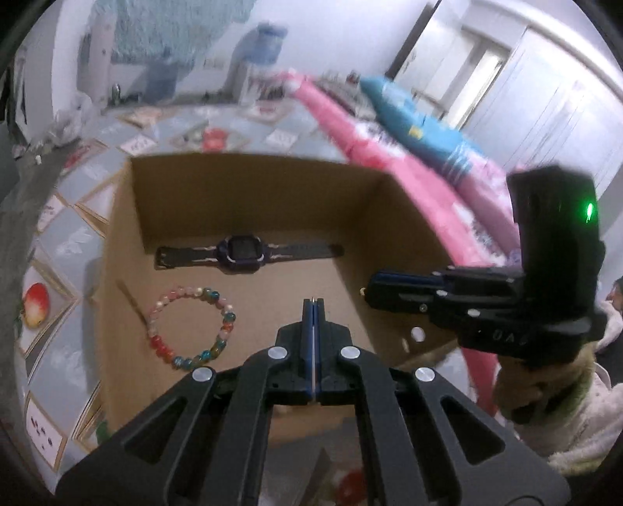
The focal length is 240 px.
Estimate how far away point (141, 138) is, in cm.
32.9
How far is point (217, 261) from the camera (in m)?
0.248
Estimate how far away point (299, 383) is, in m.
0.068
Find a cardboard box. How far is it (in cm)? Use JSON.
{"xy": [193, 199], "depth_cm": 21.5}
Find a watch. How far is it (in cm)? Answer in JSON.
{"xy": [236, 252], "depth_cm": 25.2}
